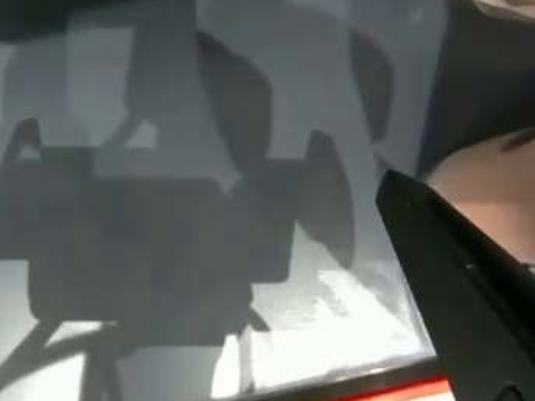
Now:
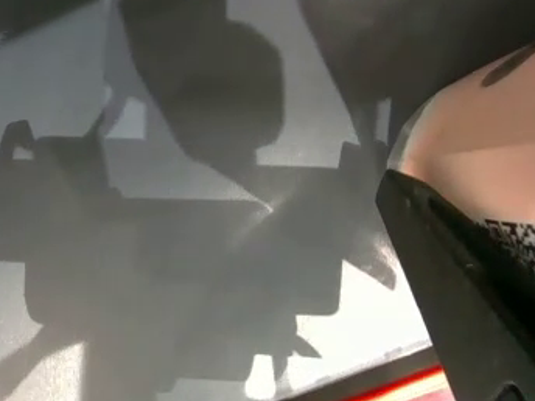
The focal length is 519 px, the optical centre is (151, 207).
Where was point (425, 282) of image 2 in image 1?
on the gripper
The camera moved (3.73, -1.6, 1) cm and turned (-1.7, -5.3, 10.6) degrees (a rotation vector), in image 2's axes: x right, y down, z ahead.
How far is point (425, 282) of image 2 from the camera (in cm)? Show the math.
In image 1: it moves with the camera, so can't triangulate
Depth by eye ≈ 10.7 cm
